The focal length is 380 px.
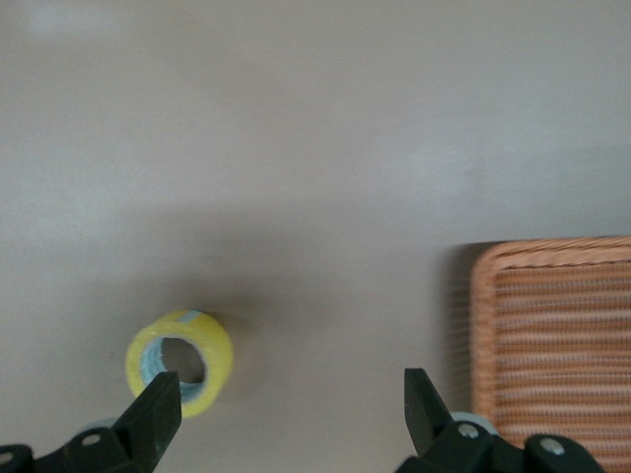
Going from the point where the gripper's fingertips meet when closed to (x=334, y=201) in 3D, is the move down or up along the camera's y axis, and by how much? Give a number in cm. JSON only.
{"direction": "up", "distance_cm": 10.1}

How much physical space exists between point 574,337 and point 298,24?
0.467 m

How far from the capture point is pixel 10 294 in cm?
46.1

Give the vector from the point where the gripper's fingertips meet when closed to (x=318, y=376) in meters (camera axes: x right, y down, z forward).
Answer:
(0.012, 0.103, 0.284)

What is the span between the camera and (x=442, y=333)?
43.2 centimetres

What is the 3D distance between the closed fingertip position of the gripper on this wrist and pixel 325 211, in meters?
0.284

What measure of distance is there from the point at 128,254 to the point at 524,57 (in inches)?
19.55

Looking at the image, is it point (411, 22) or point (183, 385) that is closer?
point (411, 22)

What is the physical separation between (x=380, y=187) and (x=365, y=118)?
78 millimetres

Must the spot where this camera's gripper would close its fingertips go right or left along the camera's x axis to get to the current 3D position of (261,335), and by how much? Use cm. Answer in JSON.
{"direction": "left", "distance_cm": 5.5}

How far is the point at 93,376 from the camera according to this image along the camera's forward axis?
46.3cm

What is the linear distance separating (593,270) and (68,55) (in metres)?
0.638

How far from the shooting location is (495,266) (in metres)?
0.382

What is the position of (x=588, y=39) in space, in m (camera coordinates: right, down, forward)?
(0.287, -0.211, 0.402)

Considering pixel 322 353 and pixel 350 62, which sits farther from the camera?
pixel 322 353

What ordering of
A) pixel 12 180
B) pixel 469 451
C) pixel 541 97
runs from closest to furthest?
pixel 469 451 < pixel 541 97 < pixel 12 180

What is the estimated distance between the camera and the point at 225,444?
1.510ft

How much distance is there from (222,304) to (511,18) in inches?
17.71

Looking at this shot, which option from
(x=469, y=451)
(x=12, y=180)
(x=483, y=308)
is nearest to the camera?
(x=469, y=451)

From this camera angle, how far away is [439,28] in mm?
409

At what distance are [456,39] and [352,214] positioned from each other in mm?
219

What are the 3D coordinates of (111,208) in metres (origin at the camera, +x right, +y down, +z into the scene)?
(-0.242, -0.035, 0.445)

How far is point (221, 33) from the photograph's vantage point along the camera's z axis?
0.422 metres

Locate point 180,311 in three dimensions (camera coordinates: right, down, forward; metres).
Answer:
(-0.159, 0.086, 0.441)

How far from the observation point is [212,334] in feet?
1.340

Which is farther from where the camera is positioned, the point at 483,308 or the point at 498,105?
the point at 498,105

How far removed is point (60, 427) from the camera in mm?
467
